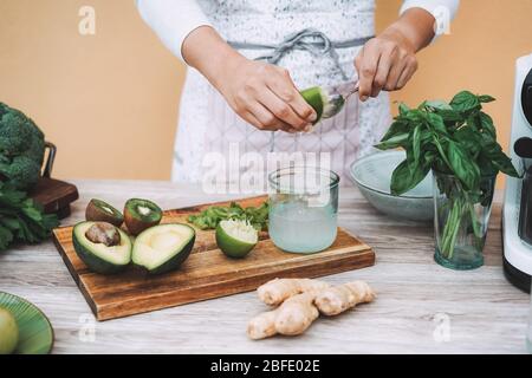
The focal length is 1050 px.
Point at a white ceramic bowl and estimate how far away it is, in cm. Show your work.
Location: (380, 187)
Edges: (356, 161), (433, 217)
Apparent size = √((433 − 356)² + (217 − 161)²) = 95 px
Real size ≈ 14.7 cm
Distance from the camera = focal length × real size / apparent size = 1050 × 14.7 / 95 = 162.5 cm
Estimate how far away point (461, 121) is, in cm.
141.5
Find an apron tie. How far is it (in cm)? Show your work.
Location: (304, 44)
Edges: (232, 46), (371, 37)
Apparent size = √((371 − 232)² + (46 − 37)²) = 139 px
Real size ≈ 24.6 cm
Distance from the camera = focal length × real size / apparent size = 1050 × 24.6 / 139 = 185.8 cm
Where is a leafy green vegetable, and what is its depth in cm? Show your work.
Location: (448, 154)
Edges: (427, 102), (477, 229)
Apparent size = √((477 − 427)² + (229 − 102)²) = 136 px
Real size ≈ 18.3 cm
Distance from the camera = focal length × real size / apparent size = 1050 × 18.3 / 136 = 141.3 cm
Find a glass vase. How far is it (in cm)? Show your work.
Location: (461, 221)
Edges: (459, 269), (460, 182)
Apparent size = √((460 − 459)² + (269 − 182)²) = 87 px
Real size ≈ 12.1 cm
Distance from the camera = focal length × real size / apparent size = 1050 × 12.1 / 87 = 146.0 cm
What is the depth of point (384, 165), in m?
1.72
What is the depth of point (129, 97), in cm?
251.5
